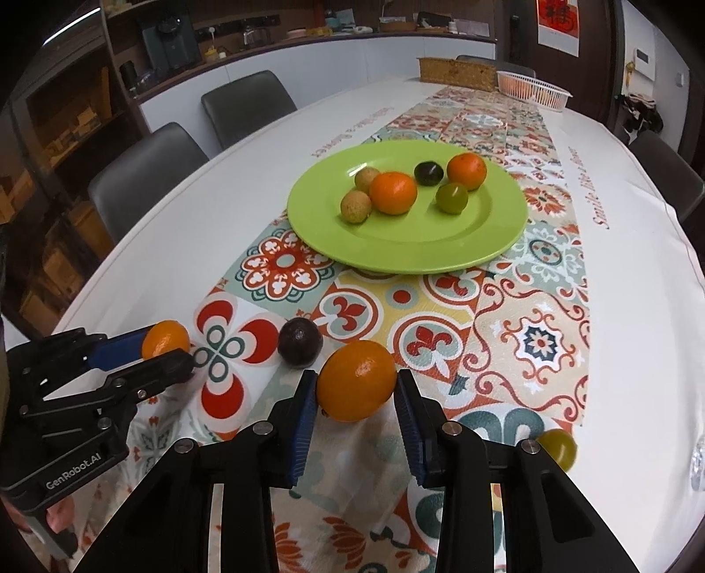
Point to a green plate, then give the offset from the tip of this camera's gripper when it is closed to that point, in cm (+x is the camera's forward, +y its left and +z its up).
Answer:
[498, 229], offset (5.5, -10.8, 9.3)

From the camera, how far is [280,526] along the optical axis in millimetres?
104

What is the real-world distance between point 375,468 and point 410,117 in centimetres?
52.3

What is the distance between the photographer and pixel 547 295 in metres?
0.164

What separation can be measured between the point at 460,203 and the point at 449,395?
0.152 metres

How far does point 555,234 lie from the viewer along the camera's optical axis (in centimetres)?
19.9

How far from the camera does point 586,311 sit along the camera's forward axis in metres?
0.150

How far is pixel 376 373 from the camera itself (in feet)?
0.360

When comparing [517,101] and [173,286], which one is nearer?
[173,286]

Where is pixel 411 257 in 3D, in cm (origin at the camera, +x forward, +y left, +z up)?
(17.6, -3.6, 3.1)

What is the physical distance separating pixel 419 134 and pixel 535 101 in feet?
1.958

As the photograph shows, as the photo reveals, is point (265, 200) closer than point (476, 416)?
No

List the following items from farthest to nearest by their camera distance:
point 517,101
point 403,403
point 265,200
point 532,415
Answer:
1. point 517,101
2. point 265,200
3. point 532,415
4. point 403,403

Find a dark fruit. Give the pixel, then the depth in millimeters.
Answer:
[300,342], 147 millimeters

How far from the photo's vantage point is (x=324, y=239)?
0.647 feet

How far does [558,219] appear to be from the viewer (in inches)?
8.27

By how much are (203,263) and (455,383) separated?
0.241 meters

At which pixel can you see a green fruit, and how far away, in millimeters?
[558,448], 90 millimeters

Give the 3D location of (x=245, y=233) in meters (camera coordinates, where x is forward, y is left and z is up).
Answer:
(0.249, 0.111, 0.069)

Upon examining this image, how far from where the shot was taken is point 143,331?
0.130 meters
